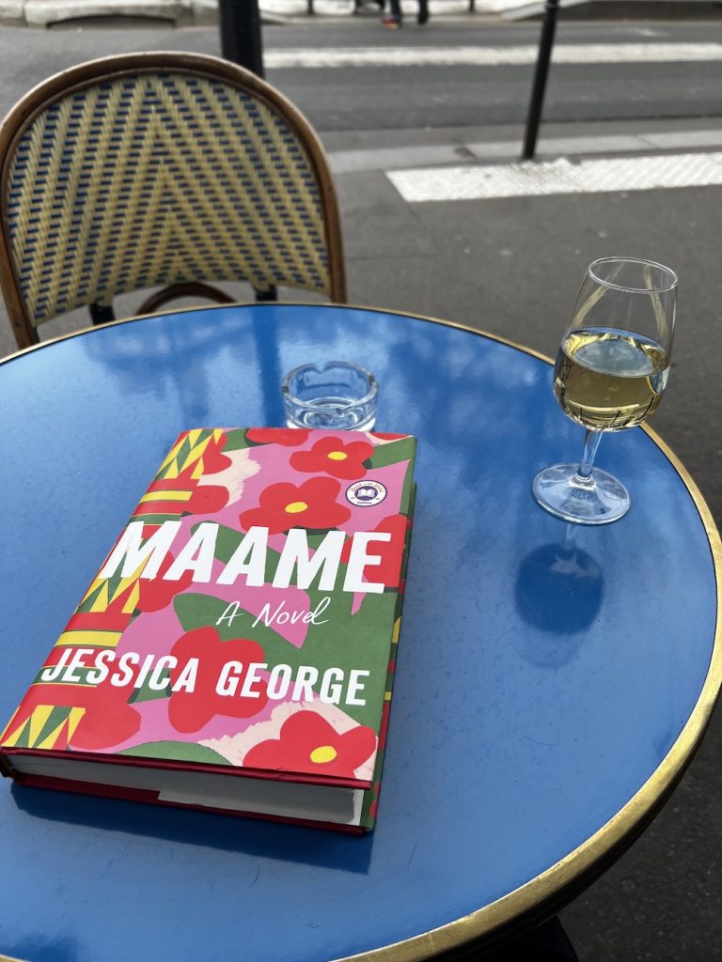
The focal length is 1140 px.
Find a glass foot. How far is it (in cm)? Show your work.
Pixel: (580, 494)
Endpoints: (531, 484), (629, 506)
Size in the image = √((629 - 531)² + (506 - 484)²) = 100 px
Actual size ≈ 5.9 cm
Depth = focal length · actual size / size in the image = 1140 · 5.9 / 100 = 67.3 cm
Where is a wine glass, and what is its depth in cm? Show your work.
Pixel: (608, 378)
Endpoints: (573, 520), (637, 258)
Size in the image = √((637 - 573)² + (520 - 258)²) = 270 px
Actual size ≈ 15.2 cm
Depth = focal length · actual size / size in the image = 1140 · 15.2 / 270 = 64.2 cm
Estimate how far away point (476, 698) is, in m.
0.549
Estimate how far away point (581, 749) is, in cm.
52.8
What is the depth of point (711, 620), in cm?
59.4
